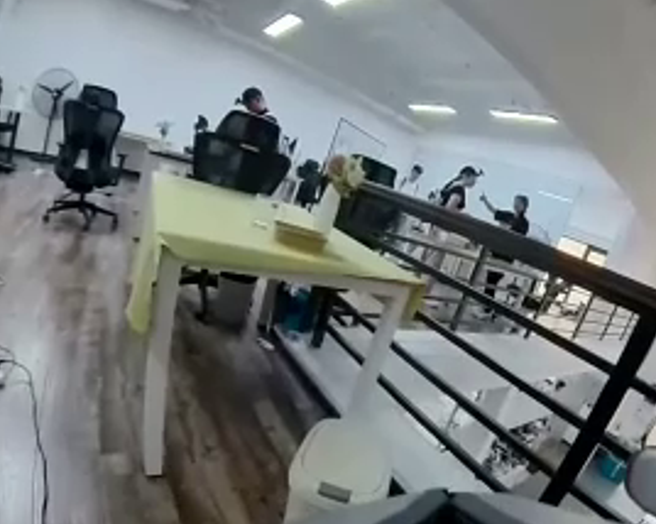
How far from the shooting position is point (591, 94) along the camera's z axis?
94.14 inches

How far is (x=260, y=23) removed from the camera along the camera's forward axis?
543.1cm

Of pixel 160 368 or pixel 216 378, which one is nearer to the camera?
pixel 160 368

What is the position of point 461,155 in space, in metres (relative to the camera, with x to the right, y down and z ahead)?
(2.084, -1.788, 5.719)

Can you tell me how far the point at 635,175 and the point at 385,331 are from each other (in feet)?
13.159

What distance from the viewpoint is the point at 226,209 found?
1376 millimetres

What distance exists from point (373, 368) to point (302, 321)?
35.07 inches

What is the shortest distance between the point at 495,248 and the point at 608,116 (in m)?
2.729

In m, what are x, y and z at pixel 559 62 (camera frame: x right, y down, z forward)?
(1.508, -1.471, 2.138)

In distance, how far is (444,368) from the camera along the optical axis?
8.010ft

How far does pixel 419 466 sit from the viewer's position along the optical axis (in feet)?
3.994

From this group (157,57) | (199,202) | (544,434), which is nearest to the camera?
(199,202)

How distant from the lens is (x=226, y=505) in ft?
3.306

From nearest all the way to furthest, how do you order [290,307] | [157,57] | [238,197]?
[238,197] < [290,307] < [157,57]

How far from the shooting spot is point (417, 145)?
6.306 meters

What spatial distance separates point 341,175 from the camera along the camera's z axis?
1.283 m

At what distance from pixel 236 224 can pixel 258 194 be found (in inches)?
39.96

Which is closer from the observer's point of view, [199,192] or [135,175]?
[199,192]

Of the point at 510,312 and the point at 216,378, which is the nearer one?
the point at 510,312

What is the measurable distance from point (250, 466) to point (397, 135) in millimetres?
6072

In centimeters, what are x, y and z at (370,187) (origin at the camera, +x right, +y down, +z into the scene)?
(19.0, -34.9, 172.9)

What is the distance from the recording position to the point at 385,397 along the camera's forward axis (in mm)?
1652

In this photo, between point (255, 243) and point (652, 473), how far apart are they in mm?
971
